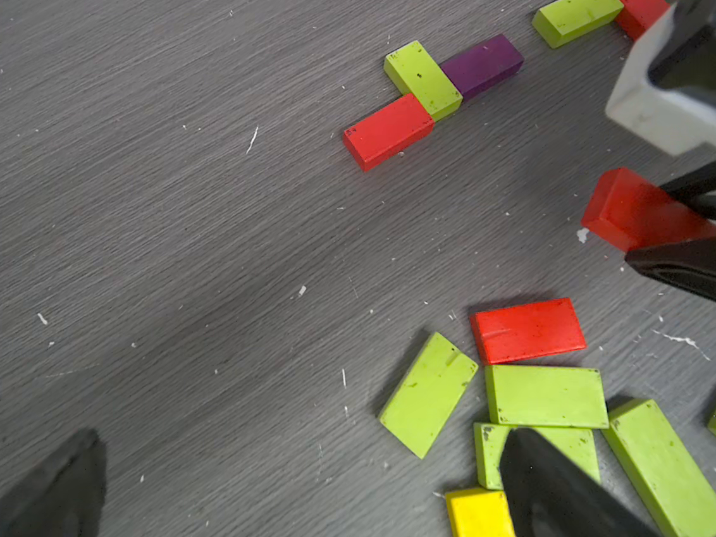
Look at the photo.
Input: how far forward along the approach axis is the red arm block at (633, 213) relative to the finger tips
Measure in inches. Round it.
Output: I'd say 5 inches.
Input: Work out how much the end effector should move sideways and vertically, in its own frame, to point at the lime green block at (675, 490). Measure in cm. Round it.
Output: It's 20 centimeters right and 13 centimeters down.
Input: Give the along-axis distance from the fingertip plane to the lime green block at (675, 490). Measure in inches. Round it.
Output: 3 inches along the approach axis.
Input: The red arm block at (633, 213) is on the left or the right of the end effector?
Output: right
